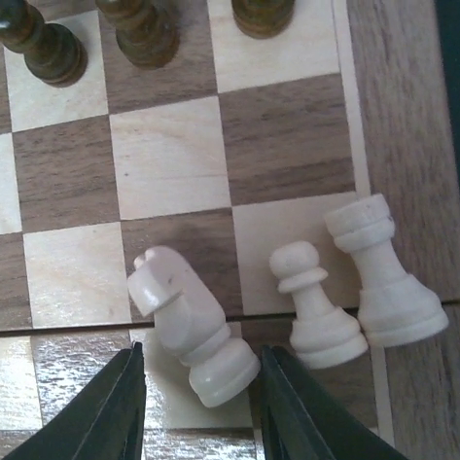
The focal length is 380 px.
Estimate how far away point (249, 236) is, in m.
0.098
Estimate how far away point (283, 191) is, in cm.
9.6
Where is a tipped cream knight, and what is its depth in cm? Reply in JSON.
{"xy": [190, 326], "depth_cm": 8.6}
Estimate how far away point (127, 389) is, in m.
0.075
